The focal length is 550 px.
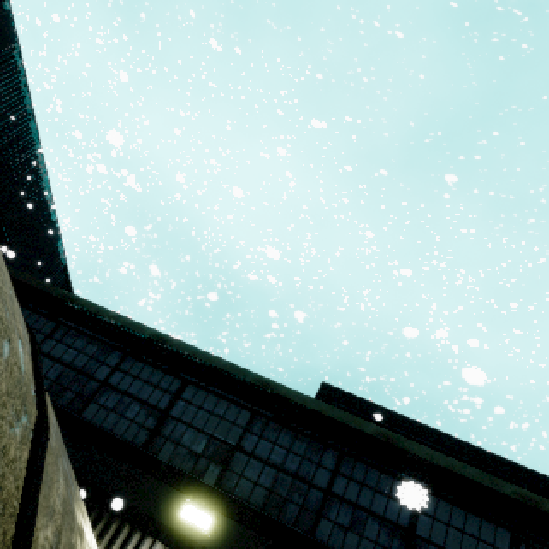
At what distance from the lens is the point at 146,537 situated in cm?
709

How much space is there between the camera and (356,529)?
304 inches

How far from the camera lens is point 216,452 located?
8.23m

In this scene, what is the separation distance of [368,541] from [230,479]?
79.9 inches

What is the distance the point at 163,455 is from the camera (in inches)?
318

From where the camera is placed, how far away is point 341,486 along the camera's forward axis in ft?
26.7

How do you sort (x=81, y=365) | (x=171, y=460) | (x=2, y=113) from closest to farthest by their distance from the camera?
(x=171, y=460) → (x=81, y=365) → (x=2, y=113)

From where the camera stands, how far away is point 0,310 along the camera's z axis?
138cm

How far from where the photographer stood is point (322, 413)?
8645 mm

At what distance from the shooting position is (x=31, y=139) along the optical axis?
1824 centimetres

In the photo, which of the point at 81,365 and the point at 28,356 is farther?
the point at 81,365

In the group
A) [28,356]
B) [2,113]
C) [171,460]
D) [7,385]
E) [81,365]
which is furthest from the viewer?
[2,113]

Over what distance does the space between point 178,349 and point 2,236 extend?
1258cm

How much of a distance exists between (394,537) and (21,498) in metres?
7.24

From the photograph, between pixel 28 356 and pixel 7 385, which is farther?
pixel 28 356

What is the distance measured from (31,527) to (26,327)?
27.8 inches

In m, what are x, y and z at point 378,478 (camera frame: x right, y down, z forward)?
(1.48, 2.99, 8.30)

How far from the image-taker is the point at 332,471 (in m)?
8.27

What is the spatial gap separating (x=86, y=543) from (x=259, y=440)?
6.05 metres

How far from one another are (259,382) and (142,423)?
1.96 meters

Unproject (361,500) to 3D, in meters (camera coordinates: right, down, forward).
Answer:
(1.19, 3.22, 8.02)

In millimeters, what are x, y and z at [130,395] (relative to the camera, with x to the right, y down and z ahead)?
(-2368, 1989, 8718)
